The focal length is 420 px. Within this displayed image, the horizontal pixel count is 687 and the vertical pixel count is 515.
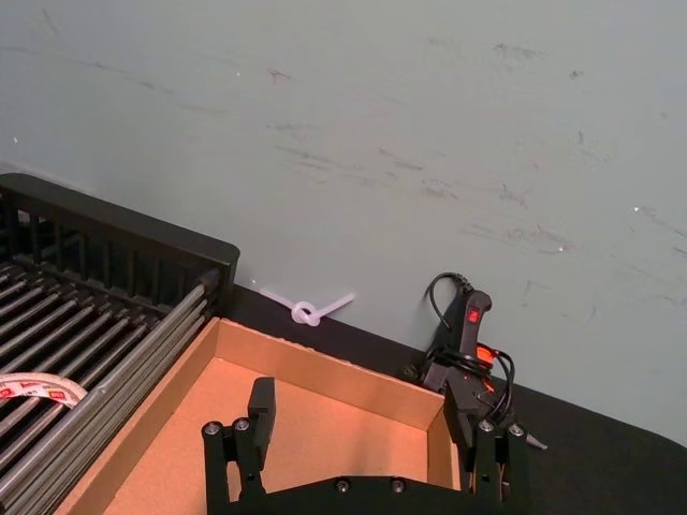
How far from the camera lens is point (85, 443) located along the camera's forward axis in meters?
0.208

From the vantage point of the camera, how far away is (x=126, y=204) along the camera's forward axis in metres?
0.449

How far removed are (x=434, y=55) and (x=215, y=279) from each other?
24.0 cm

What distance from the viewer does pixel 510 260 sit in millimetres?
383

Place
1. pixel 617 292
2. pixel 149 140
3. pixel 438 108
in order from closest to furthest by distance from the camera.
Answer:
pixel 438 108
pixel 617 292
pixel 149 140

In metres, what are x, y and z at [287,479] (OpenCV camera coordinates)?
(-0.039, 0.144, 0.280)

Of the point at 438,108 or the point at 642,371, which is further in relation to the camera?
the point at 642,371

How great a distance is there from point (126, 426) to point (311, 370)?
0.145 meters

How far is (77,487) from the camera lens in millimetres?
203

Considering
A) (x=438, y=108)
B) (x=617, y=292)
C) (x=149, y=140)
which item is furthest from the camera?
(x=149, y=140)

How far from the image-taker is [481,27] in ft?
1.018

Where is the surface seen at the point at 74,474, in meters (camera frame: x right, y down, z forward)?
(-0.134, 0.104, 0.206)

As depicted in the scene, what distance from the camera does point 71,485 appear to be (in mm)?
207

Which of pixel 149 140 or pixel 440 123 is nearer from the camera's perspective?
pixel 440 123

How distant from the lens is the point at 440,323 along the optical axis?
426 mm

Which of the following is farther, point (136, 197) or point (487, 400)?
point (136, 197)

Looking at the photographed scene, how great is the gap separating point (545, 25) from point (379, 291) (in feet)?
0.852

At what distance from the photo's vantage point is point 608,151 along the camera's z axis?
328 mm

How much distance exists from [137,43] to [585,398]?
54.7 cm

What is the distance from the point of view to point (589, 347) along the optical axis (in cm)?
40.3

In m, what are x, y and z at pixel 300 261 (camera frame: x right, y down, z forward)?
(-0.047, -0.003, 0.430)

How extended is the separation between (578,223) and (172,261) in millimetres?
336

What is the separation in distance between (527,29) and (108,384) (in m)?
0.356
